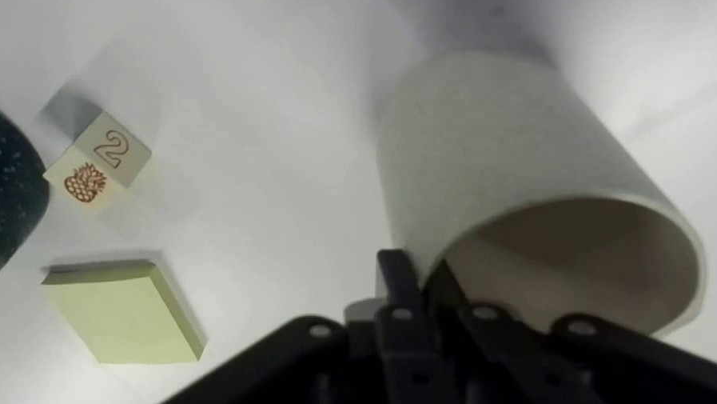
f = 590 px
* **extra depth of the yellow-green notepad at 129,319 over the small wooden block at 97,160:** 10.9 cm
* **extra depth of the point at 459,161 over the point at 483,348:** 4.9 cm
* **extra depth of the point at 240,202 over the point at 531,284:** 9.0 cm
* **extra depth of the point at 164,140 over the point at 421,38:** 4.5 cm
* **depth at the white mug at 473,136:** 17.1 cm
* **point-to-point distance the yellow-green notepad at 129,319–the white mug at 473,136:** 27.0 cm
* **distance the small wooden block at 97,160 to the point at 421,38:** 14.5 cm
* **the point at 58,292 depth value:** 34.7 cm
